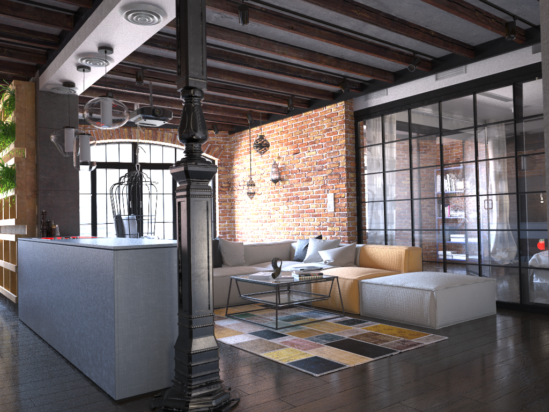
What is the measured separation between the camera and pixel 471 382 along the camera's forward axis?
9.06ft

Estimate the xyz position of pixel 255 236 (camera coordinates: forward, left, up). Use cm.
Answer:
(816, 33, -47)

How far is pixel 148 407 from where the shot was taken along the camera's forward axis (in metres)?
2.48

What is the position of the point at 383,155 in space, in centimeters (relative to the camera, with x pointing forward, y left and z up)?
(620, -142, 70)

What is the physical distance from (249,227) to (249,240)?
0.23 m

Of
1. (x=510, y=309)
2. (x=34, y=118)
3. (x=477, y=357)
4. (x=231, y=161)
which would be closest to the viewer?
(x=477, y=357)

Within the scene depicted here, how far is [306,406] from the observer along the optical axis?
8.03 ft

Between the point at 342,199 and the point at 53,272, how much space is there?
12.9 ft

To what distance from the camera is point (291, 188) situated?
7383 millimetres

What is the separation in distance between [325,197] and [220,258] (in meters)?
1.80

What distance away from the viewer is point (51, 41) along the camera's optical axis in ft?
14.4

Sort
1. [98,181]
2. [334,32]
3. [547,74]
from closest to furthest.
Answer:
[547,74] < [334,32] < [98,181]

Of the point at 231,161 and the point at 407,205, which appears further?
the point at 231,161

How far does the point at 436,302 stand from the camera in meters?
4.08

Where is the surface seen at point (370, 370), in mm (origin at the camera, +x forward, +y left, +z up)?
(3018, -607, -1023)

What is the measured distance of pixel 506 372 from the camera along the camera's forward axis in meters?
2.93

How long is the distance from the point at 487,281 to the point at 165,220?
4254cm

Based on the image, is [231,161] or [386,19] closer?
[386,19]

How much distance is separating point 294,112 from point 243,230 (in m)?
2.38

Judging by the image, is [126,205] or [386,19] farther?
[126,205]

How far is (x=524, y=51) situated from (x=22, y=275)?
546 centimetres

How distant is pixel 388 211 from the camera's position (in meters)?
6.13

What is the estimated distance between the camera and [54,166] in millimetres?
5158
